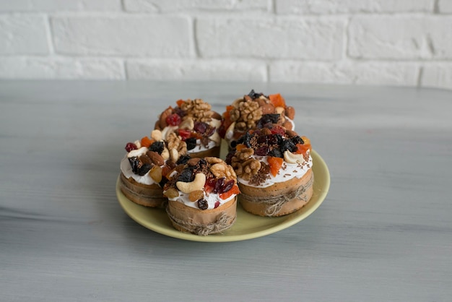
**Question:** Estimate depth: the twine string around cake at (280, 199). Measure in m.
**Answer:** Roughly 0.742 m.

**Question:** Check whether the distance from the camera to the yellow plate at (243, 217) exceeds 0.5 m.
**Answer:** Yes

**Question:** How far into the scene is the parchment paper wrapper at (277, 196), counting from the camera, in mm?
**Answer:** Close to 742 mm.

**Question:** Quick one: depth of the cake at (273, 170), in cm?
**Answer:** The depth is 73.3 cm.

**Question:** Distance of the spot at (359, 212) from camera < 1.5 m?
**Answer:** Yes

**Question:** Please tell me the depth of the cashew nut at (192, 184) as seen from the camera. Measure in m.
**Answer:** Depth: 0.700 m.

